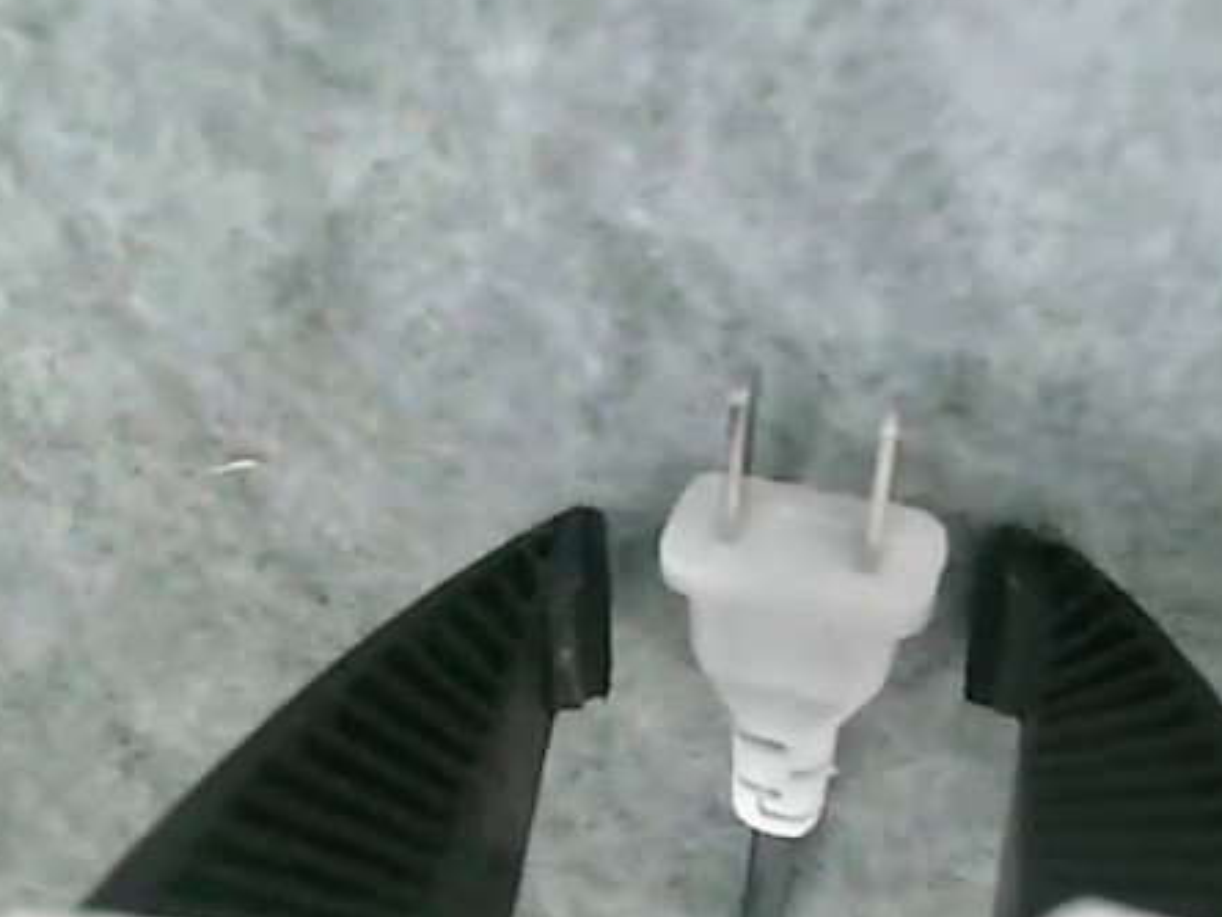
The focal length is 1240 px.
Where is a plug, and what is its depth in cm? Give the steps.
Location: (805, 565)
Endpoints: (659, 539), (892, 658)
Size in the image = sqrt((892 - 659)^2 + (658 - 539)^2) = 262 px
True size: about 2.6 cm
Distance = focal length * true size / size in the image = 1240 * 2.6 / 262 = 12.3 cm
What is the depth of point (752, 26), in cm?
10.5
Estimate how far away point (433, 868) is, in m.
0.09
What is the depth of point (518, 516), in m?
0.13
